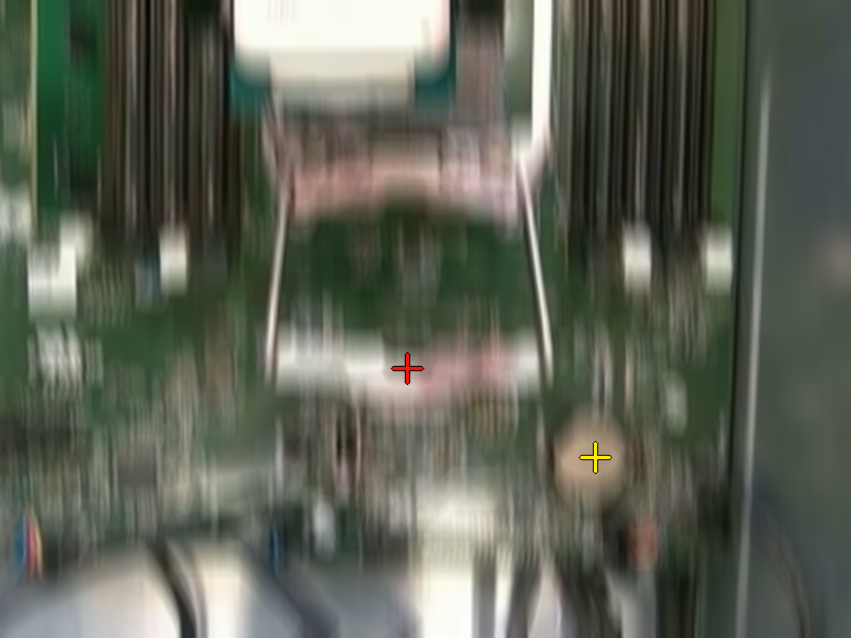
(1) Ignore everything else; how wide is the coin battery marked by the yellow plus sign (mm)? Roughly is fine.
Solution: Probably around 23 mm.
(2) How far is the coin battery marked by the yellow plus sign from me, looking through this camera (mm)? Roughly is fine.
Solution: Roughly 206 mm.
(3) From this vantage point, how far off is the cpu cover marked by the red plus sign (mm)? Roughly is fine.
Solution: Close to 201 mm.
